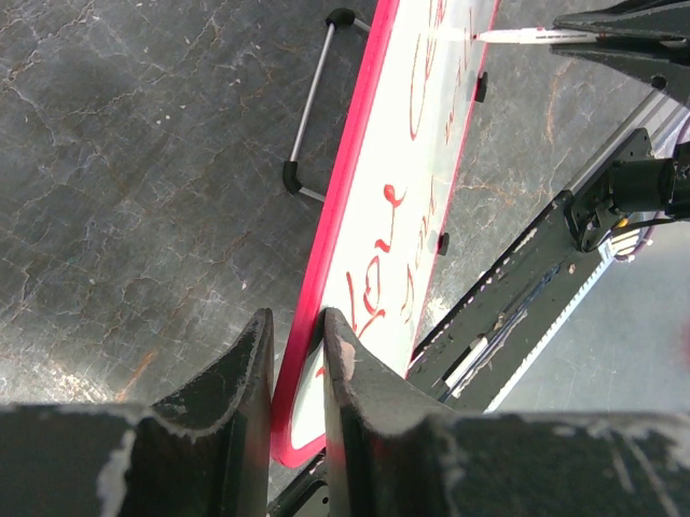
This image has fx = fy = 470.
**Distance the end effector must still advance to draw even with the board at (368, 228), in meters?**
That'd be 0.04 m.

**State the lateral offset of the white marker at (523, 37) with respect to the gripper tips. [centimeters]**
Just about 16 cm to the right.

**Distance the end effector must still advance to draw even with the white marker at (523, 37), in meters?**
0.24 m more.

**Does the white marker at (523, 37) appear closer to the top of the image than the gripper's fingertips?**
Yes.

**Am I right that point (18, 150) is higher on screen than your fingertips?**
Yes.

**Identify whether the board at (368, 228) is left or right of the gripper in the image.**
Hmm, right.

